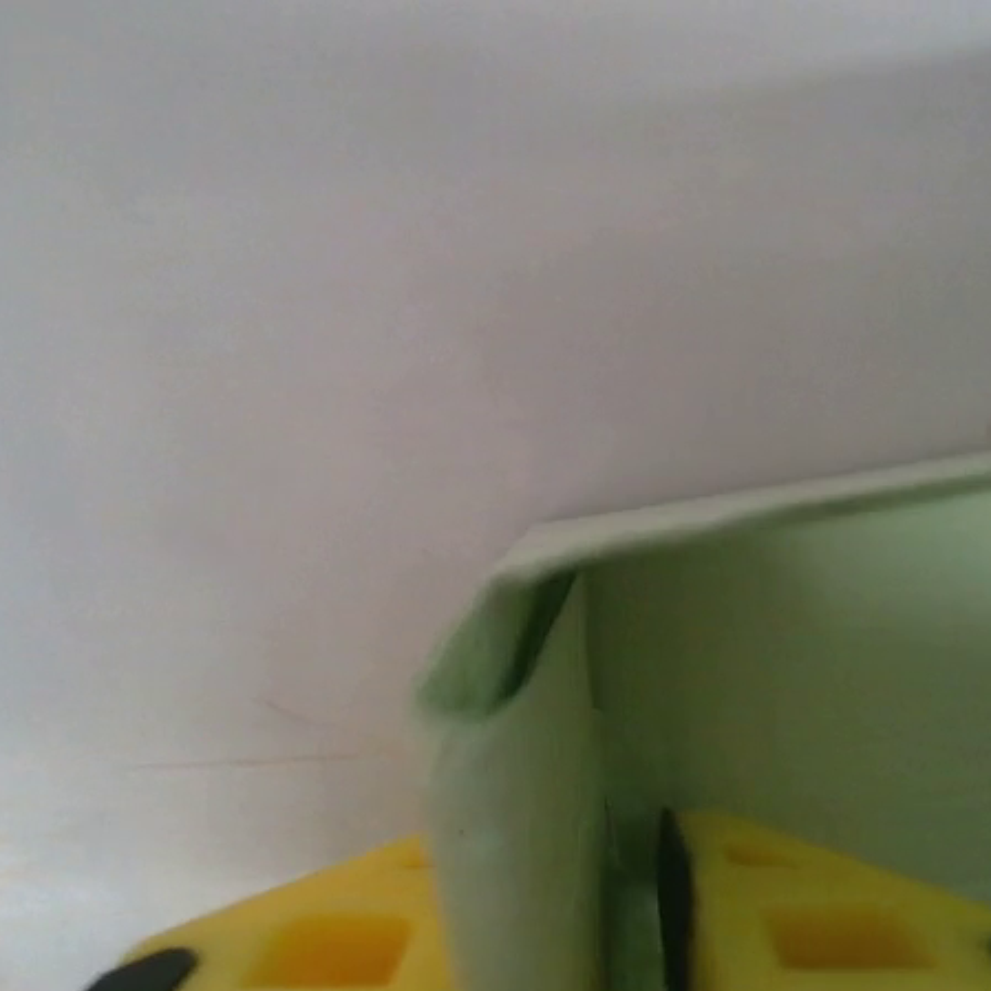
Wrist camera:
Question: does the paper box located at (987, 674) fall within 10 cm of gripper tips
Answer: yes

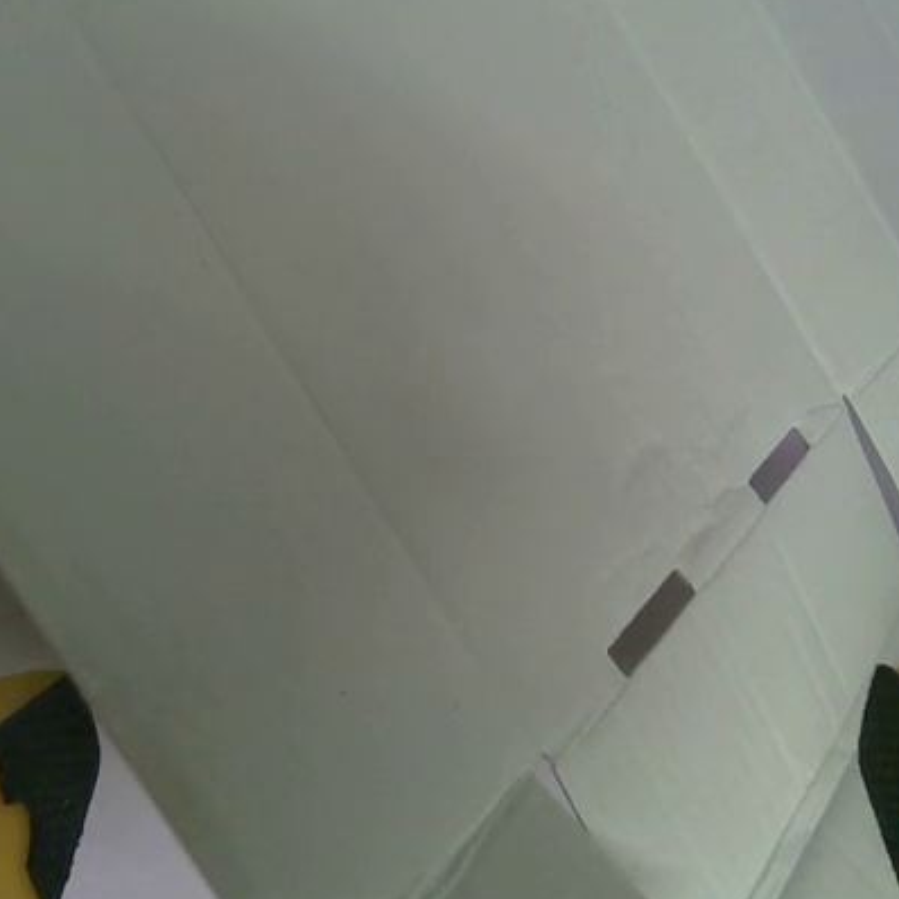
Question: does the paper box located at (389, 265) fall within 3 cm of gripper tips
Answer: no

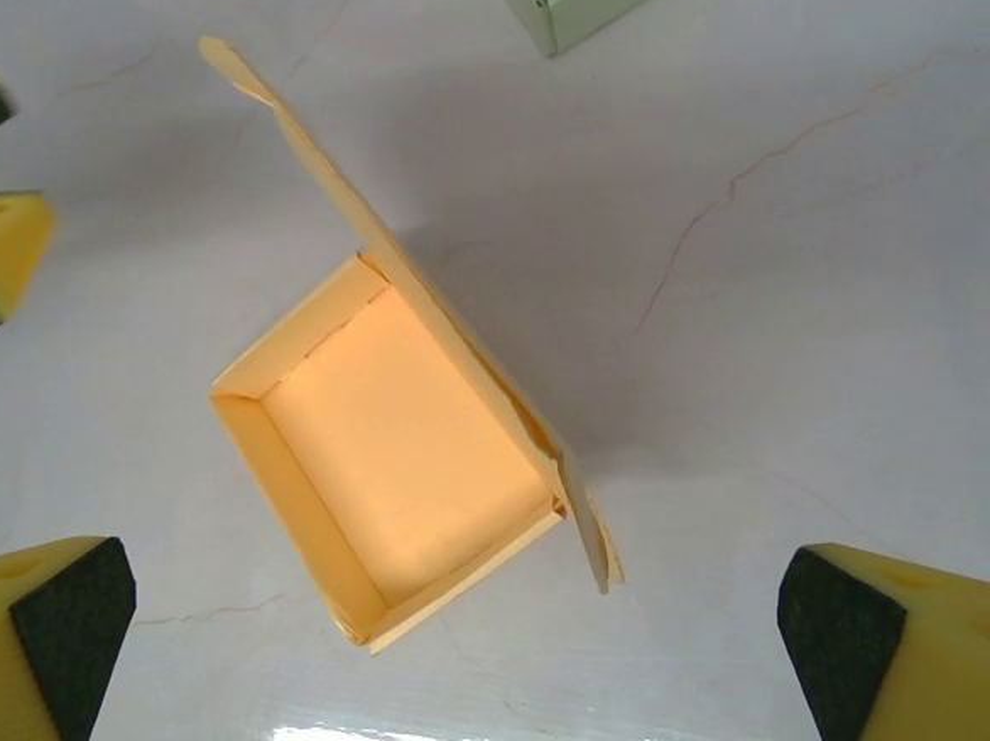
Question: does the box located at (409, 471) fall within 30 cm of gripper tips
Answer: yes

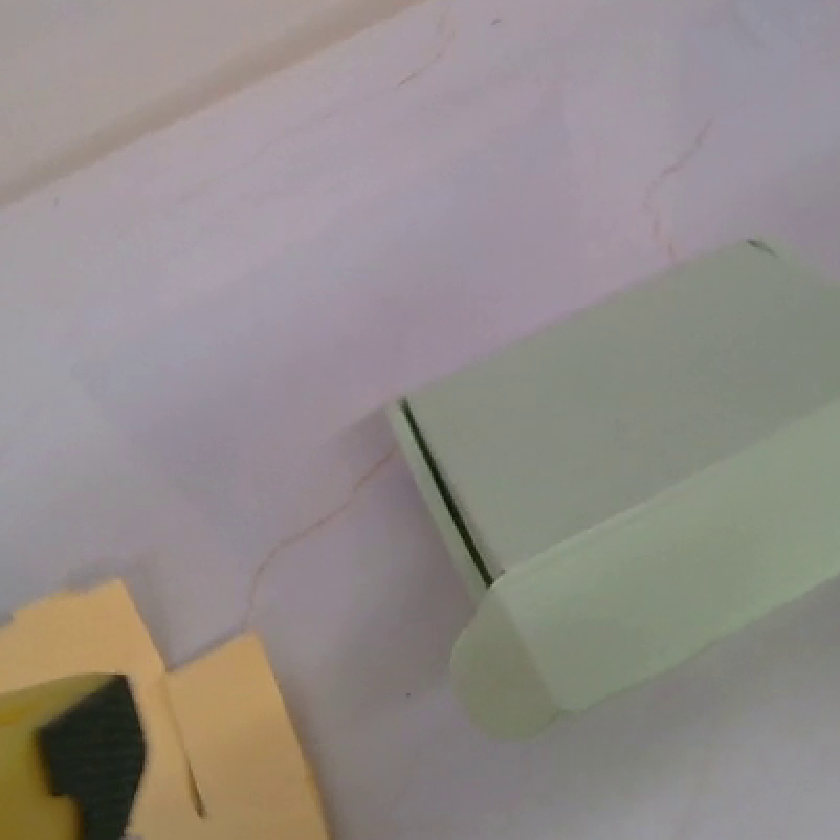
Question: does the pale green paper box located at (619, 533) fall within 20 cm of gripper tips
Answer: yes

